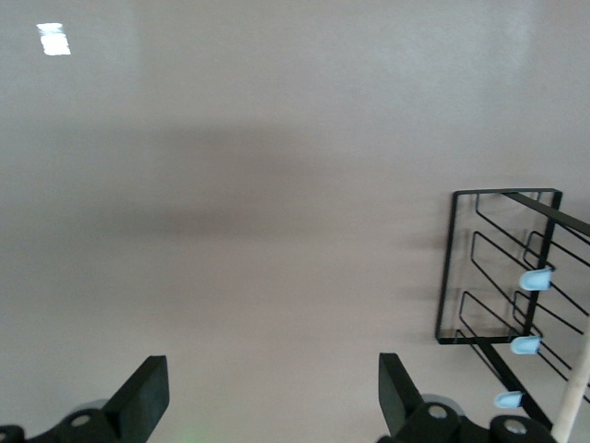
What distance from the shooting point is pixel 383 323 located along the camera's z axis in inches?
20.33

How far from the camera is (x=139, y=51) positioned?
15.37 inches

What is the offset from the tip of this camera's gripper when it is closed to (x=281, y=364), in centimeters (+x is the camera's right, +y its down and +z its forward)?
(-1.4, 14.8, 37.8)

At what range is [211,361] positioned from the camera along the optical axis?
540mm

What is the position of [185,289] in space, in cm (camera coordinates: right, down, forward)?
(-15.6, 8.9, 49.6)

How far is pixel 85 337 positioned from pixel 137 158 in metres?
0.290

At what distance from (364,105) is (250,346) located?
370mm

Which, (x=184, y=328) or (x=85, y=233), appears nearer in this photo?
(x=85, y=233)

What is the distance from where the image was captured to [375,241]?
0.471 meters

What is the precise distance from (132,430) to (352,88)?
0.382 meters

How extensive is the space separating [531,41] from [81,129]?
20.48 inches

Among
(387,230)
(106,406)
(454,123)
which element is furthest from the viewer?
(387,230)

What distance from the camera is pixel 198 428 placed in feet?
1.934

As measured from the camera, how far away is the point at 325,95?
0.407m

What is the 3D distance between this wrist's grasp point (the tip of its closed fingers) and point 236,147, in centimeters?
31.2

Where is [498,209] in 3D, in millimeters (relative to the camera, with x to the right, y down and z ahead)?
(257, -21, 455)

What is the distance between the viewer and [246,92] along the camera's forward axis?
406 millimetres

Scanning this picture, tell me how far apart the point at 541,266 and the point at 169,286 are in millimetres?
509

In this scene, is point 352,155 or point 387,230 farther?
point 387,230

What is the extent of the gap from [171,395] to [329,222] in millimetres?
380

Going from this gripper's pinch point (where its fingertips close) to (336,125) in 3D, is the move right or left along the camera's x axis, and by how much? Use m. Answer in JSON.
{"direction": "right", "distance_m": 0.055}

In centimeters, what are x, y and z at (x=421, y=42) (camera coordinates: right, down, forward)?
(13.6, -20.0, 38.8)

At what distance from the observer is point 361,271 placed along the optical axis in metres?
0.487

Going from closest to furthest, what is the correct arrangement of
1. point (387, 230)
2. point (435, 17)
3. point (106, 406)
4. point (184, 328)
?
point (106, 406), point (435, 17), point (387, 230), point (184, 328)

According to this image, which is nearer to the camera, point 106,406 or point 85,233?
point 106,406

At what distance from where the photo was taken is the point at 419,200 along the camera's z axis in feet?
1.481

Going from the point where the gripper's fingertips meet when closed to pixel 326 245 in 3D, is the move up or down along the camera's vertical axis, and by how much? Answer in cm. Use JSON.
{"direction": "up", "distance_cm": 3.7}
